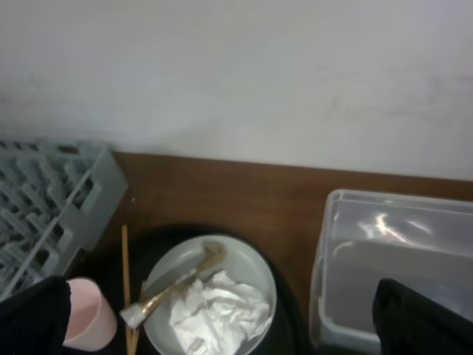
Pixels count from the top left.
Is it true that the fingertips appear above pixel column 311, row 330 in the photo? Yes.
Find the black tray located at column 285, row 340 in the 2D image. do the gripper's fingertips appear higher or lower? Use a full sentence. The gripper's fingertips are higher in the 2D image.
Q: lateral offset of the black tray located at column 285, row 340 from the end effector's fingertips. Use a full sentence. Lining my fingers up with the black tray located at column 285, row 340 takes a sideways move of 3.2 inches right.
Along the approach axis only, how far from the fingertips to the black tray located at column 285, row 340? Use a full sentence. Depth-wise, along the approach, the black tray located at column 285, row 340 lies in front of the fingers by 8.3 inches.
